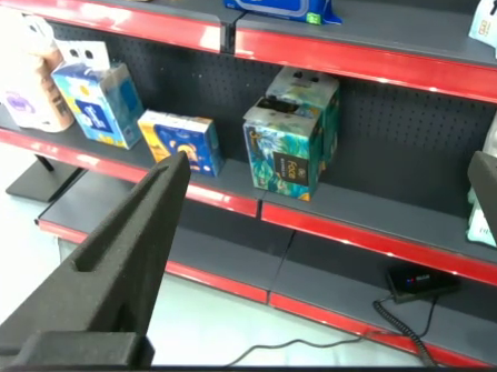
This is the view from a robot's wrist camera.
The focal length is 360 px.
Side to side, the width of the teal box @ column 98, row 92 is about 14.7 cm.
